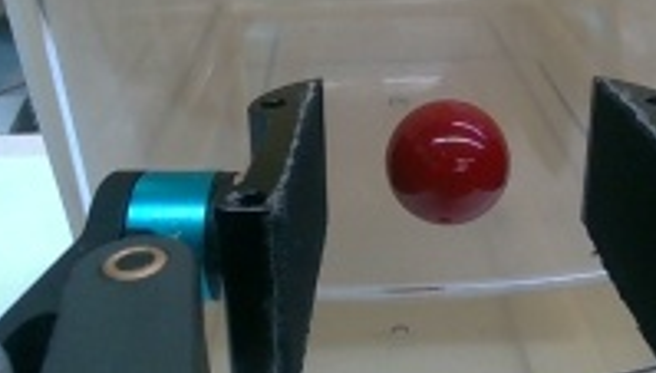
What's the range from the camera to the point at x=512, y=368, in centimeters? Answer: Roughly 22.9 centimeters from the viewpoint.
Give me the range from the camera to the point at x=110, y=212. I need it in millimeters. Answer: The point at x=110, y=212 sits about 77 millimeters away.
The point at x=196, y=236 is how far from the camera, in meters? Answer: Around 0.075 meters.
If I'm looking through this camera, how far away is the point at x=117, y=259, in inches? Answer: It's roughly 2.6 inches from the lens.
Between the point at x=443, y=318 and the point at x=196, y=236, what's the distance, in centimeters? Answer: Just about 18.1 centimeters.
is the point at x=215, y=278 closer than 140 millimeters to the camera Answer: yes
